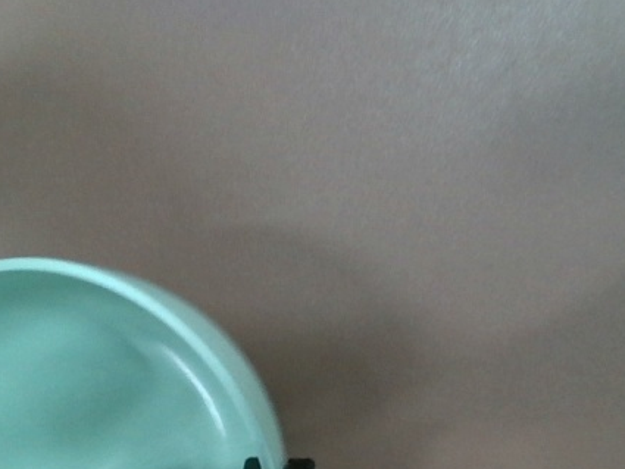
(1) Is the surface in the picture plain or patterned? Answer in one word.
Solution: Plain
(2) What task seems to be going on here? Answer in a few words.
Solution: Unclear, perhaps approaching a dish
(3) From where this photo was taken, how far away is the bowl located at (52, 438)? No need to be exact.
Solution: 18 cm
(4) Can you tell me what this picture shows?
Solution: A blurry close view shows part of a pale green, rounded dish at the lower left on a plain brownish-grey surface, with small dark tips at the bottom edge.
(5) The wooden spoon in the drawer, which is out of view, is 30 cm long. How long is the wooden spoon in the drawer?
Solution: The wooden spoon is 30 cm long.
